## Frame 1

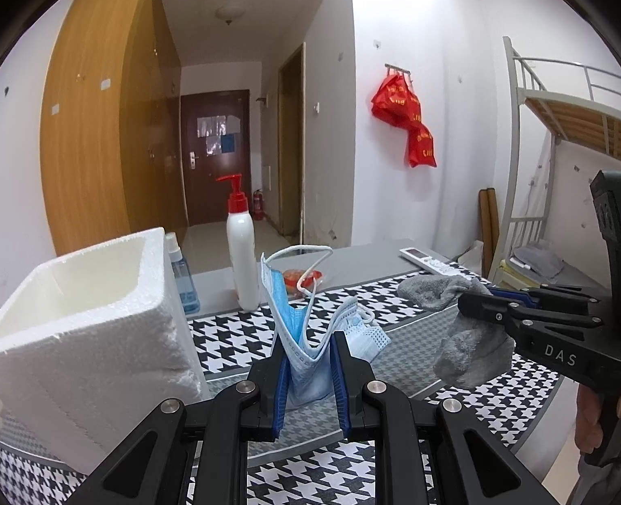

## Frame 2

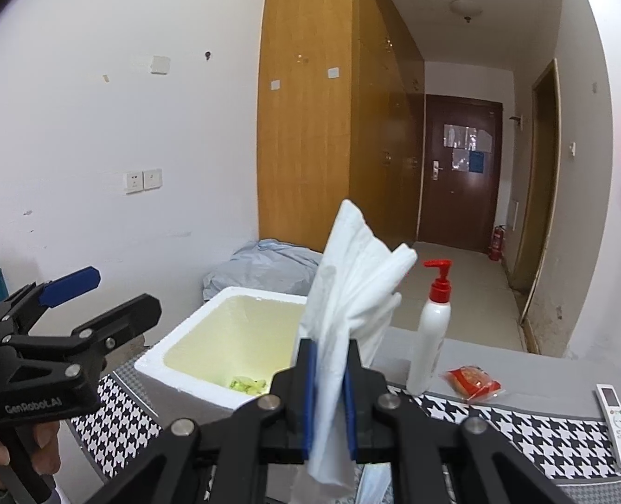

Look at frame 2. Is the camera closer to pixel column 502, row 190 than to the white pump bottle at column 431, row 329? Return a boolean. false
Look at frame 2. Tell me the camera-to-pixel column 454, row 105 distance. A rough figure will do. around 3.0 m
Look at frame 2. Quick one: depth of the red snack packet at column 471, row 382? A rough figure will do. around 0.3 m
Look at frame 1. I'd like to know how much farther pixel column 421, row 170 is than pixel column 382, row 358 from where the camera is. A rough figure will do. around 1.2 m
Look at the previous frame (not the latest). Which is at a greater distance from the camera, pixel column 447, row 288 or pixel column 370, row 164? pixel column 370, row 164
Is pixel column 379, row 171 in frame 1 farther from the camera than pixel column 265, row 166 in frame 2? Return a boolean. false
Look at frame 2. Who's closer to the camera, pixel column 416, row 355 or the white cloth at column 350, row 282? the white cloth at column 350, row 282
